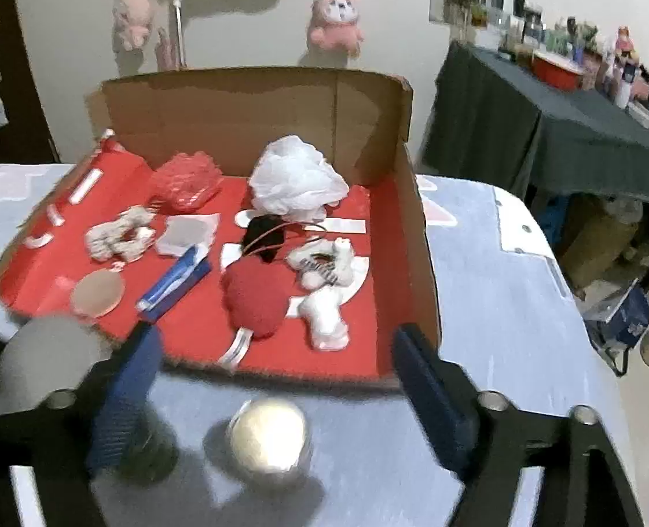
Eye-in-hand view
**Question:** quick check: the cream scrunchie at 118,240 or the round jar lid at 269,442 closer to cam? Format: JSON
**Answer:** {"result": "round jar lid"}

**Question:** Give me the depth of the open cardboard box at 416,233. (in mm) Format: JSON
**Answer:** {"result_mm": 276}

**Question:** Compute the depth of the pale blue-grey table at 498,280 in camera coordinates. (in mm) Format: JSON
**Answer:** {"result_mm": 329}

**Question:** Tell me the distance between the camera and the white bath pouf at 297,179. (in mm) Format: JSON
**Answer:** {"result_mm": 332}

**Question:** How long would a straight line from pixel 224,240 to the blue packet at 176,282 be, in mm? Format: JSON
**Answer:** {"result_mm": 82}

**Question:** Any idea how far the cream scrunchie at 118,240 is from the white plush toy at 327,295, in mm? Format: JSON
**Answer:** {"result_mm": 204}

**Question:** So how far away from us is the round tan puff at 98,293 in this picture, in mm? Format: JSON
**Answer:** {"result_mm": 275}

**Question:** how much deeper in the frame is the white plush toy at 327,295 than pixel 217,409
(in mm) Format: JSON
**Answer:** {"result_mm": 49}

